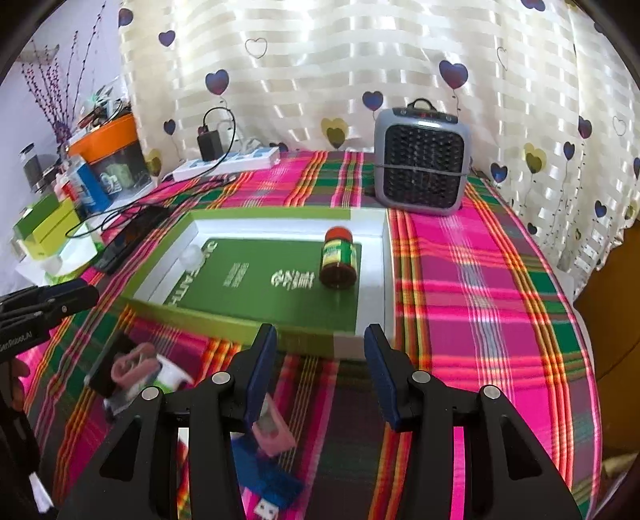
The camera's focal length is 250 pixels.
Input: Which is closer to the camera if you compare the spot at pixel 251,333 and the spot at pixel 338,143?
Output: The spot at pixel 251,333.
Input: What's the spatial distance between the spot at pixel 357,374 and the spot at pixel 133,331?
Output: 0.214 m.
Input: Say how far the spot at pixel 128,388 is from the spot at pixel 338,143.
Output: 0.553 m.
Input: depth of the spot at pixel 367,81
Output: 0.377 m.
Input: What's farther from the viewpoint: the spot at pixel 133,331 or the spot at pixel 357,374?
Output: The spot at pixel 133,331.
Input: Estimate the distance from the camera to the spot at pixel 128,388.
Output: 0.138 m.
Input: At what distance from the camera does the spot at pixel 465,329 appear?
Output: 0.169 m.
